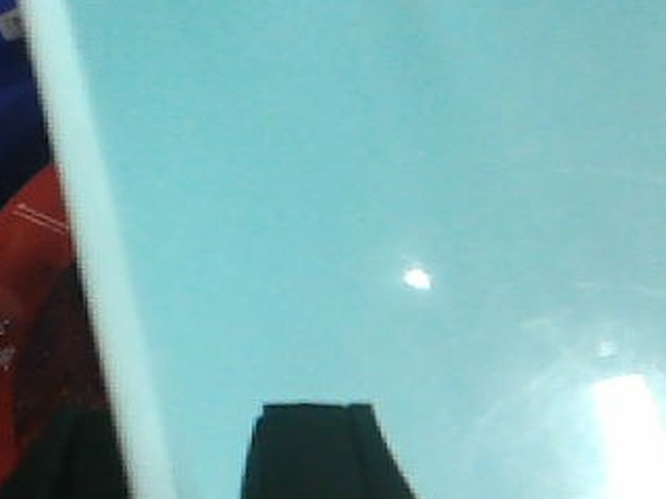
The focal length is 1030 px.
How distant is the point at x=127, y=404 from the blue bin at pixel x=490, y=144 (millimeters)? Answer: Approximately 134 mm.
How far away from the viewer does the blue bin at pixel x=490, y=144 sit (millimeters)? Answer: Approximately 218 mm.
distance camera the point at x=127, y=404
(Unit: millimeters) Answer: Approximately 101 mm.
Camera distance of the point at x=600, y=470 (millimeters)? Answer: Approximately 210 mm.
Can you tell me whether the point at x=119, y=292 or the point at x=621, y=146 is closer to the camera? Answer: The point at x=119, y=292.
Please report the distance between the lens and the point at x=583, y=454. (Unit: millimeters) Answer: Approximately 210 mm.
Find the depth of the point at x=594, y=69. (Unit: millimeters) Answer: Approximately 226 mm.
